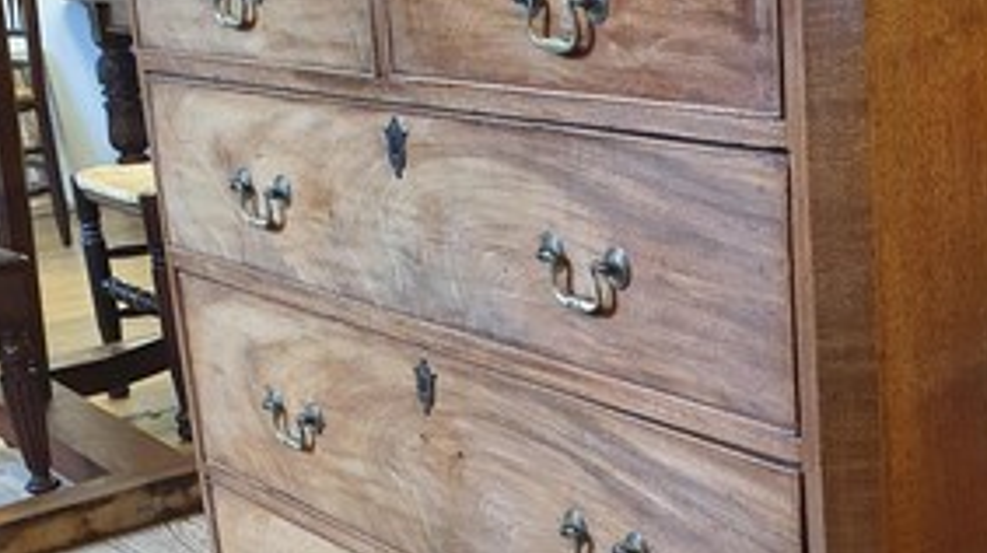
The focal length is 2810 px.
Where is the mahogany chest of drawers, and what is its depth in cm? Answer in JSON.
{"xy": [775, 383], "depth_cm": 202.2}
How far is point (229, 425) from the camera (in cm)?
272.5
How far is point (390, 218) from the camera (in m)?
2.366
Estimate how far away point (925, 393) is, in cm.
201.9
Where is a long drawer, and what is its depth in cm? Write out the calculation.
Position in the image: (502, 229)
Edge pixels: (159, 145), (789, 306)
Apparent size = √((789 − 159)² + (306 − 145)²) = 650 px
True size ≈ 51.5 cm
Depth = focal length × true size / apparent size = 2810 × 51.5 / 650 = 222.6 cm
